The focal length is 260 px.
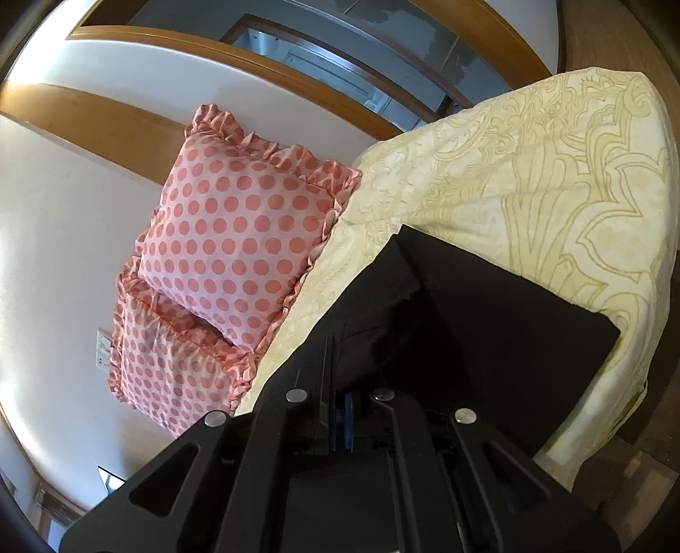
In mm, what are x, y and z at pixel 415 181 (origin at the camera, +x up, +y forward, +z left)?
(96, 242, -75)

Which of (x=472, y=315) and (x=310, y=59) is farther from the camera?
(x=310, y=59)

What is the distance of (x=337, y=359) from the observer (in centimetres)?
10.0

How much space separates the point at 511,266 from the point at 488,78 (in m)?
1.562

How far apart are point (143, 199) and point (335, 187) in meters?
0.508

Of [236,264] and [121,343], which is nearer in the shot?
[236,264]

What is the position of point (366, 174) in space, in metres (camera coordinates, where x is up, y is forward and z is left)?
(0.161, 0.388, -0.041)

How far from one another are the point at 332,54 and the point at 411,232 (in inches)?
93.47

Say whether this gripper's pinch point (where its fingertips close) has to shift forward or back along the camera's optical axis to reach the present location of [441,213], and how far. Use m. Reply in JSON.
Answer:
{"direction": "forward", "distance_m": 0.039}

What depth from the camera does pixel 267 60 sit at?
1.628 ft

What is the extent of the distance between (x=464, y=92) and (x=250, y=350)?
1406 mm

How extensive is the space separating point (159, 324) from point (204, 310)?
0.191 m

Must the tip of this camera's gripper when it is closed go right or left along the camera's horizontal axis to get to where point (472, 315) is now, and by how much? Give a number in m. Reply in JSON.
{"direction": "right", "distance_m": 0.065}

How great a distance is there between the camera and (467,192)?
161 millimetres

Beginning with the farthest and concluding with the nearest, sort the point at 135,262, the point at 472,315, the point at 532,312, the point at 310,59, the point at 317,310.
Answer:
the point at 310,59 > the point at 135,262 > the point at 317,310 > the point at 472,315 > the point at 532,312

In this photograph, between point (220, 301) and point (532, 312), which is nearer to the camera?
point (532, 312)

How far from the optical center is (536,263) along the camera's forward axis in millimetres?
96

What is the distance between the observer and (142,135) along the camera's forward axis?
465mm

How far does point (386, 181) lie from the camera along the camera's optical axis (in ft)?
1.005

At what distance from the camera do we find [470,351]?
11.1 cm

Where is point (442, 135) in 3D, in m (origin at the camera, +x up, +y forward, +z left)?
(0.142, 0.220, -0.102)

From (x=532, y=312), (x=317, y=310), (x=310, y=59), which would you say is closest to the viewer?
(x=532, y=312)

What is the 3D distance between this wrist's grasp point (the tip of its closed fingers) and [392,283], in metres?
0.061

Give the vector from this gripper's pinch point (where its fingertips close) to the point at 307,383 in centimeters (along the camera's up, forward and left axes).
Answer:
(-0.1, -4.2, 1.3)

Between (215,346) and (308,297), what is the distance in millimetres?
366

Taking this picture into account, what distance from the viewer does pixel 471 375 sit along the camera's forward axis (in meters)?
0.104

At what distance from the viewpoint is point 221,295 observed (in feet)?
1.536
